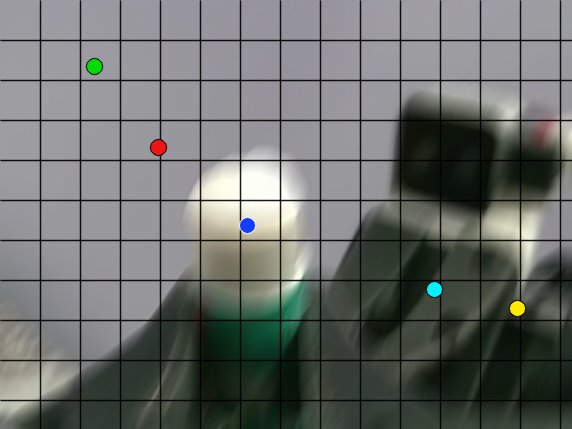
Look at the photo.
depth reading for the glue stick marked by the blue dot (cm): 10
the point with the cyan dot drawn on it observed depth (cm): 21
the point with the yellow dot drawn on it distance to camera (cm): 22
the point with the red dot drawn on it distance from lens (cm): 75
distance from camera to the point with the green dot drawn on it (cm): 74
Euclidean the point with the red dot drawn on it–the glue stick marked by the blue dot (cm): 67
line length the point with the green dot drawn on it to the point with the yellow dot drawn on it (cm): 62
